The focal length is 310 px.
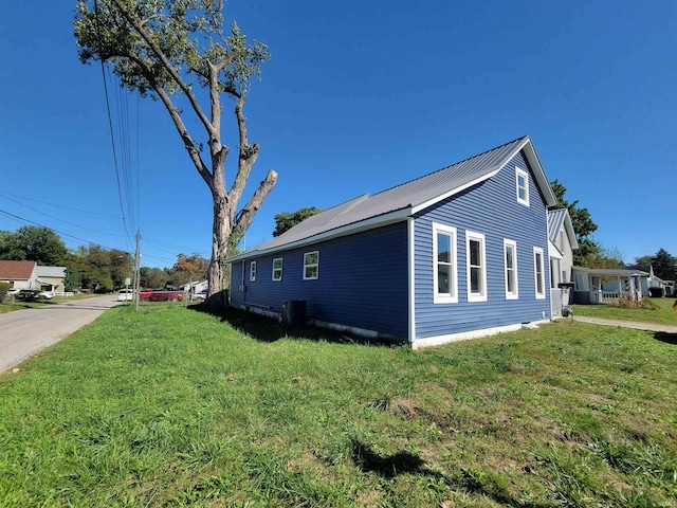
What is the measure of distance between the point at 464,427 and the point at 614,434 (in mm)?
1440

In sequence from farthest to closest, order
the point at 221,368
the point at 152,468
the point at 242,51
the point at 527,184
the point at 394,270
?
the point at 242,51 > the point at 527,184 > the point at 394,270 > the point at 221,368 > the point at 152,468

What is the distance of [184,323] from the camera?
10.9 m

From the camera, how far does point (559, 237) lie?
21.7m

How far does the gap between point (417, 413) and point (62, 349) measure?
7.86 meters

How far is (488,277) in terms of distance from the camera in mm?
8742

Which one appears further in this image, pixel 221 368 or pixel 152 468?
pixel 221 368

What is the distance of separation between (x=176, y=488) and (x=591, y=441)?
3680 millimetres

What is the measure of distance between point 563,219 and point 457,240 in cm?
1889

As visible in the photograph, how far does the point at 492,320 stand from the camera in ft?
28.7

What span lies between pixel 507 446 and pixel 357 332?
18.0 feet

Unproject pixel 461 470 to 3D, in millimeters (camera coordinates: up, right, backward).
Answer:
(-1760, 1003, -2537)

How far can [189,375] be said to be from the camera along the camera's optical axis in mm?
4785

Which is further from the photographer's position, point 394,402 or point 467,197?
point 467,197

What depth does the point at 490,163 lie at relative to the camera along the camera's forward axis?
9555 millimetres

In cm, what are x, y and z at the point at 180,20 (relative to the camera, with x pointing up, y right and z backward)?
(1274, -864, -1703)

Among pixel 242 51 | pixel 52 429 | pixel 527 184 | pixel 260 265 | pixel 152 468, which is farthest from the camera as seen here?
pixel 242 51

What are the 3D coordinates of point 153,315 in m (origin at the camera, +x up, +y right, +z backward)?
(-2.76, -8.22, -13.88)

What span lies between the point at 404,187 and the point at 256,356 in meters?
8.85

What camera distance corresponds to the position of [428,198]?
268 inches

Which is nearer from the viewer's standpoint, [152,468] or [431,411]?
[152,468]

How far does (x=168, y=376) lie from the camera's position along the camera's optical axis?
15.5ft

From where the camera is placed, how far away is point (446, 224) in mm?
7684
